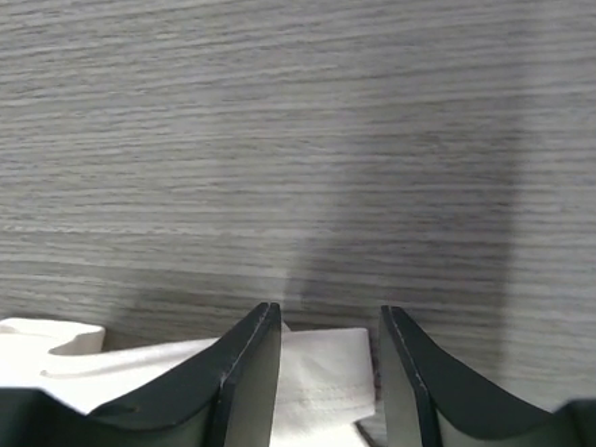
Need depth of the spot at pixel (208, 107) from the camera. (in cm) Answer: About 16.2 centimeters
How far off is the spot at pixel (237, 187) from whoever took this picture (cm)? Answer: About 16.2 centimeters
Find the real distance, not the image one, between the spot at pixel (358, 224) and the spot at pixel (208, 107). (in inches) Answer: About 2.3 inches
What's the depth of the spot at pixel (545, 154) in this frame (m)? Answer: About 0.128 meters
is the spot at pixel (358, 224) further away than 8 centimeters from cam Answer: Yep
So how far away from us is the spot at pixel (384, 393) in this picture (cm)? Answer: About 12.3 centimeters
